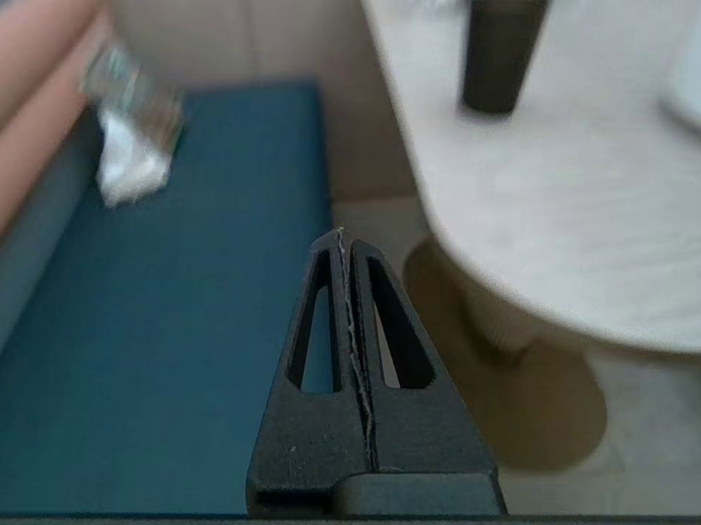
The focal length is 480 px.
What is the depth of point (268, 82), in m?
1.33
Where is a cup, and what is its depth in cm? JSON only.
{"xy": [497, 55], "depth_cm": 45.0}
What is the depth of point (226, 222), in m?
0.83
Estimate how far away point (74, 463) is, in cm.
53.0
